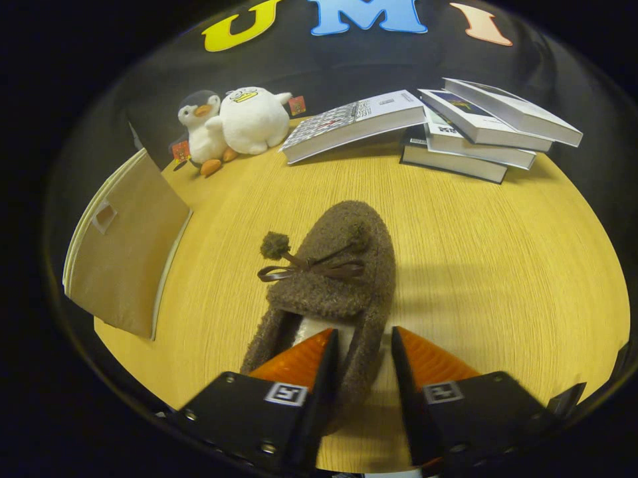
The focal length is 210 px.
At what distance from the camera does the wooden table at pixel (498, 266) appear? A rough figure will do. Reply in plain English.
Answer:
The depth is 6 inches.
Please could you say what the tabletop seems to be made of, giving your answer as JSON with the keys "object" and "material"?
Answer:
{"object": "tabletop", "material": "wood"}
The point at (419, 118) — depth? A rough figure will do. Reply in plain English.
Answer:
Close to 9 inches.
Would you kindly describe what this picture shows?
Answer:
A gripper with black and orange fingers is reaching towards a fuzzy brown slipper with a bow on a light wooden surface, with plush toys, books, a tan folder-like object and colourful letters around it.
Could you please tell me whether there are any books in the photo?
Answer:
Yes, there are some books towards the back on the right.
